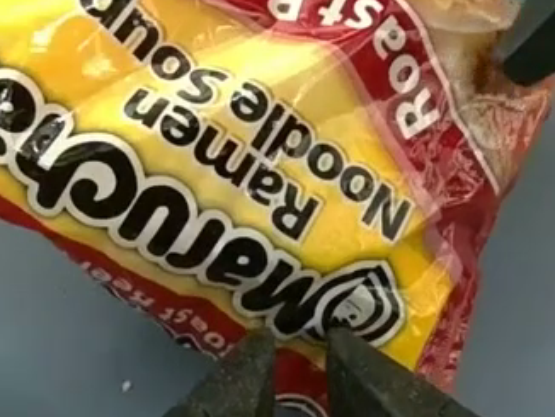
- What vertical jog, in the gripper's own frame, puts the fingertips in line with the red Maruchan packet? Tell me briefly.
- Estimate: 4.6 centimeters up.
- If we only count the gripper's forward direction, how far is the red Maruchan packet from the fingertips? Answer in a sentence.
- I'd say 0.6 centimeters.
- teleop check: sideways distance from claw to the red Maruchan packet? Tell me briefly.
- Approximately 1.3 centimeters left.
